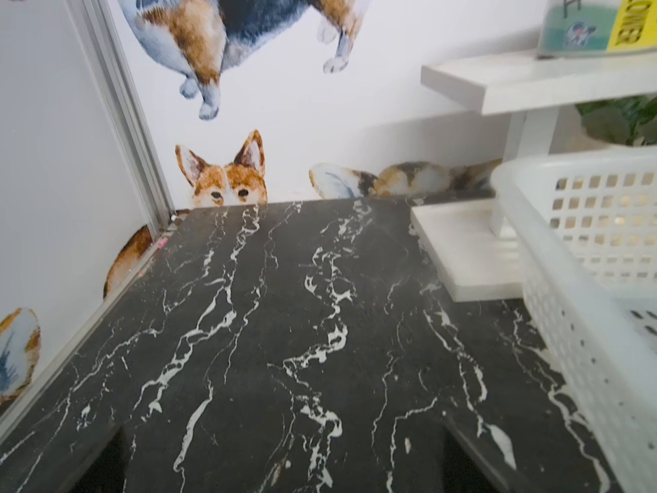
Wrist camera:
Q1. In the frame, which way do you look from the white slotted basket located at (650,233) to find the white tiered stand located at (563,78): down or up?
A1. Up.

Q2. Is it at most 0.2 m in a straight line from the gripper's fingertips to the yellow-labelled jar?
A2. No.

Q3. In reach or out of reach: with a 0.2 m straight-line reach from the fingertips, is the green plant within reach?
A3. No.

